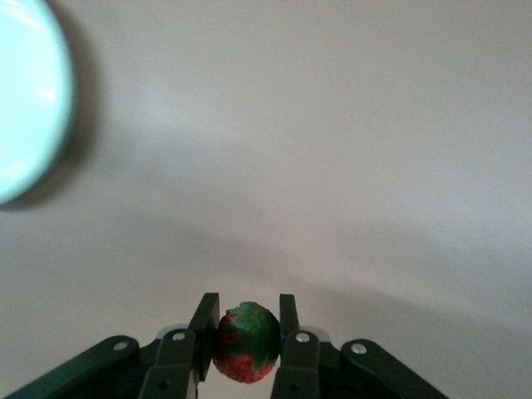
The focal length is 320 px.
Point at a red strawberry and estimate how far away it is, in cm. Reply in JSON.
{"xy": [248, 337], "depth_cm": 12.8}
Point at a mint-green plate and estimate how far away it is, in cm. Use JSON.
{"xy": [36, 62], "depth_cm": 26.9}
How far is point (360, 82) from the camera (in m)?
0.23
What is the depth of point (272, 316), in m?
0.14
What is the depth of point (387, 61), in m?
0.23
